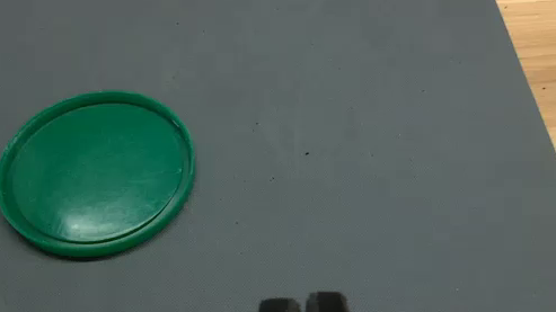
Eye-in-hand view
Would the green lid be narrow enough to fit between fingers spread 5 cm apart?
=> No
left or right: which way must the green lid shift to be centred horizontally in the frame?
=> Right
